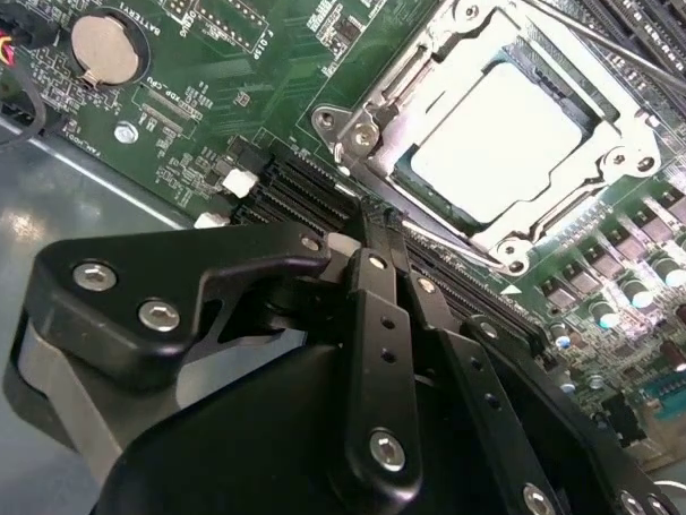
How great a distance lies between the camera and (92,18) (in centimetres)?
12.9

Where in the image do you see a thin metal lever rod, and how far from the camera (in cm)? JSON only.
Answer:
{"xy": [624, 51], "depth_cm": 13.1}

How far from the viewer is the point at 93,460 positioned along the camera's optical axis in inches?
2.58

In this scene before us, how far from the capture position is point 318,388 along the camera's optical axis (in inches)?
3.04

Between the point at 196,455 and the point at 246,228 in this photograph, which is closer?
the point at 196,455

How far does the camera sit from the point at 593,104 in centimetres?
13.6

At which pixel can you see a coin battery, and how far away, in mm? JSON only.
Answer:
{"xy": [103, 45], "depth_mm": 133}

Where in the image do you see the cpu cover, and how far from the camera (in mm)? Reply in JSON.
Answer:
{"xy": [372, 113], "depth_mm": 142}

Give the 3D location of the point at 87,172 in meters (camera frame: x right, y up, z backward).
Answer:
(-0.090, 0.030, -0.156)

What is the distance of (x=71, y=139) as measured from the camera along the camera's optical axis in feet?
0.515

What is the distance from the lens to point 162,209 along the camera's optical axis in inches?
6.59

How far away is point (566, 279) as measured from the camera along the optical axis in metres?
0.175

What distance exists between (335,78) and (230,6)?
1.45 inches

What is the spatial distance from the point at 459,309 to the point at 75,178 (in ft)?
0.499

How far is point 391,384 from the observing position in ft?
0.249

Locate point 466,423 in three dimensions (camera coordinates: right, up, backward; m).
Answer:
(0.021, -0.029, -0.078)

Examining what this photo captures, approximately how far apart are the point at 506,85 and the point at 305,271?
3.26 inches

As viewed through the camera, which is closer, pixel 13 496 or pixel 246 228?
pixel 246 228

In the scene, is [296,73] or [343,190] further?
[343,190]

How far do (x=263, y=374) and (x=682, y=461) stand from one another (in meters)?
0.216

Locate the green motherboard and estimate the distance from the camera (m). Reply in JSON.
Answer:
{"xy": [208, 111], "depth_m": 0.149}
